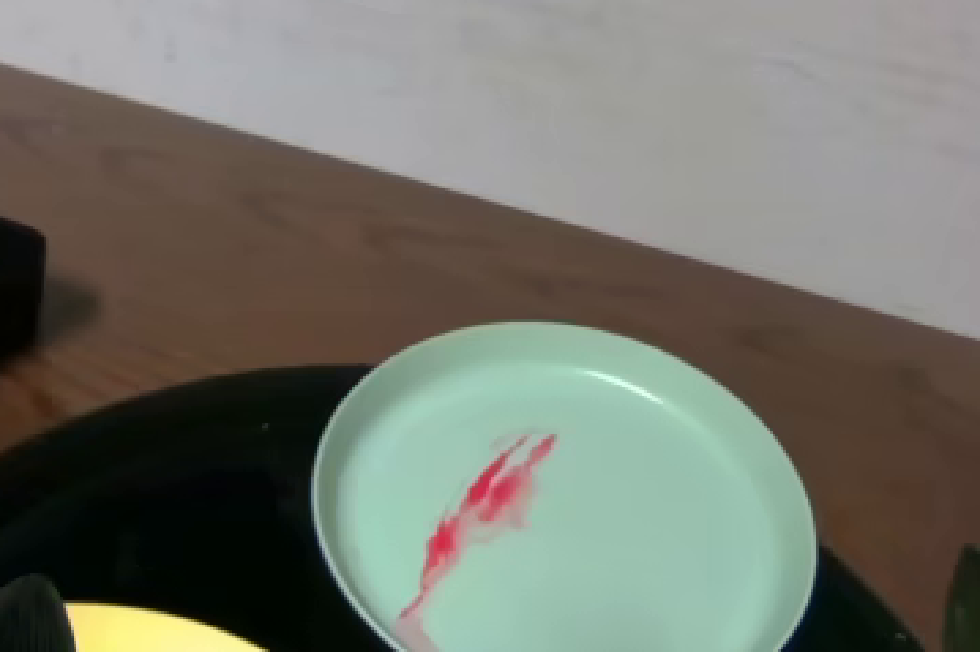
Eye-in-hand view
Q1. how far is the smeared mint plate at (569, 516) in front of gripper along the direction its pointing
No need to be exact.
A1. Approximately 207 millimeters

